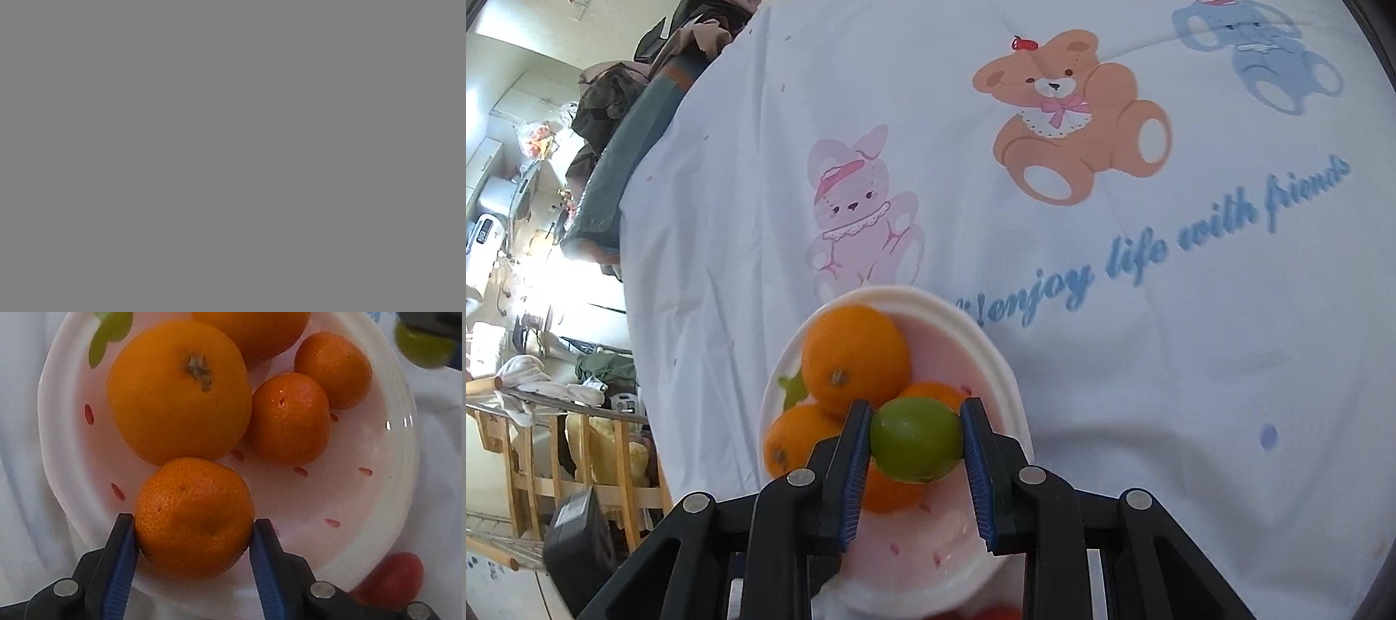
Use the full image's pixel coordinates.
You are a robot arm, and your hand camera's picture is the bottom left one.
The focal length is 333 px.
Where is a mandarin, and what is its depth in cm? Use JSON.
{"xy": [193, 516], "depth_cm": 10.2}
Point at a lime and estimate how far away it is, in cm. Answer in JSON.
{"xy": [421, 350], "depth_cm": 11.2}
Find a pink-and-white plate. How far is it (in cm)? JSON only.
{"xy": [389, 474], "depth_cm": 15.8}
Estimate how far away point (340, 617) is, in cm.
6.3
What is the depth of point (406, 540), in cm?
16.1
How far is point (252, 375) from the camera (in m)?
0.165
